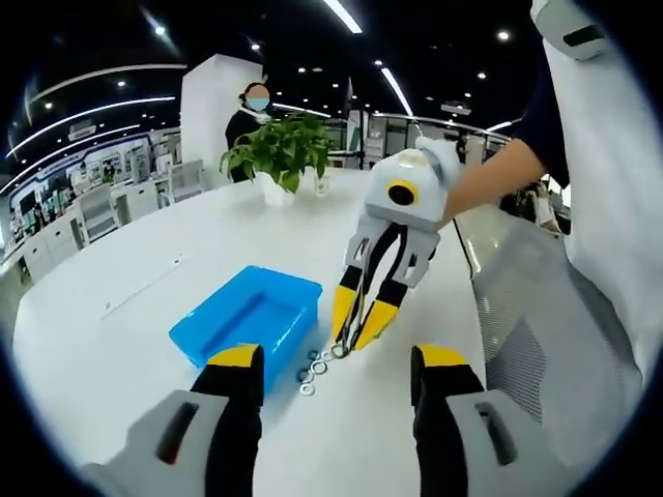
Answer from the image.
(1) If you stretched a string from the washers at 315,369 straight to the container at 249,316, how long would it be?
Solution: 125 millimeters
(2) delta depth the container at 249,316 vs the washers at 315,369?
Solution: 63 millimeters
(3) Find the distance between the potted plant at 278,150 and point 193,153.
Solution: 3164 millimeters
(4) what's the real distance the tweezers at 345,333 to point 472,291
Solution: 303 millimeters
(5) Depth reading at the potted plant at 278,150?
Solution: 621 millimeters
